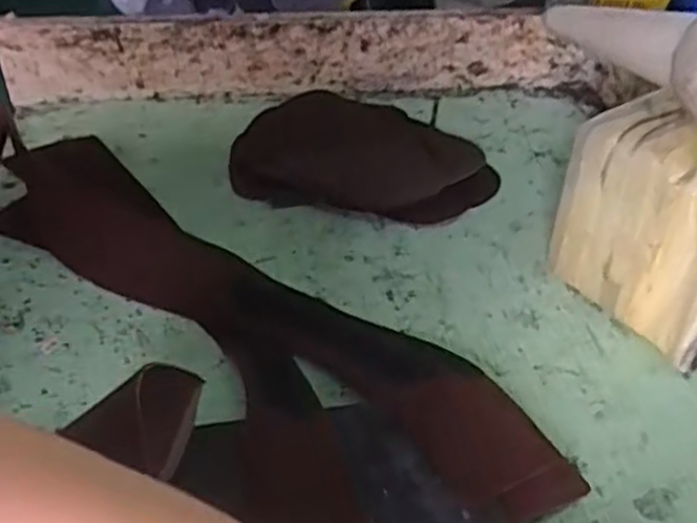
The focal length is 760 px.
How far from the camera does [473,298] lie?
1.624 feet

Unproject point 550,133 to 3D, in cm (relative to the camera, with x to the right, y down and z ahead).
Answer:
(17.7, -11.2, 66.2)

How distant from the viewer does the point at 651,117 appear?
17.72 inches

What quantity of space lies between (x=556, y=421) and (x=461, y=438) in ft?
0.260

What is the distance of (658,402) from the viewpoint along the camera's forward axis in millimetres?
436

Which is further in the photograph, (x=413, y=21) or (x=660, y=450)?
(x=413, y=21)

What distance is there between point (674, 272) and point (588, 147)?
89 millimetres

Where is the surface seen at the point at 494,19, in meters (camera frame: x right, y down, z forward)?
(0.131, -0.216, 0.675)

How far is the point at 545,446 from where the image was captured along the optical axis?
38.5cm

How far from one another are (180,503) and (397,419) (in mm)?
205

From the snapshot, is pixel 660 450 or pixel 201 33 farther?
pixel 201 33

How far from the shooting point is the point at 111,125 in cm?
61.4

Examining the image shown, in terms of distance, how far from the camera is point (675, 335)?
440mm

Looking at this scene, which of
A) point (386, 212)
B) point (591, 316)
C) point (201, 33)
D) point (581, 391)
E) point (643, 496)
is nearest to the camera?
point (643, 496)

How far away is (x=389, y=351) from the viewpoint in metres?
0.441

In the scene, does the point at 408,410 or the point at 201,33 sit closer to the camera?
the point at 408,410

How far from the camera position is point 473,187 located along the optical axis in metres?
0.568

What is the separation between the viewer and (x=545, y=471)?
1.227ft

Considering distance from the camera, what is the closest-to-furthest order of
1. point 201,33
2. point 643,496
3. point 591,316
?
1. point 643,496
2. point 591,316
3. point 201,33

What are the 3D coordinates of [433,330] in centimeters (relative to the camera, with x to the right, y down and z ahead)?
(5.3, 4.3, 47.2)

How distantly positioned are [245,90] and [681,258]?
1.351 feet

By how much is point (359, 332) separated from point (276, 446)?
105 mm

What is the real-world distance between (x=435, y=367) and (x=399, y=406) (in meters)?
0.037
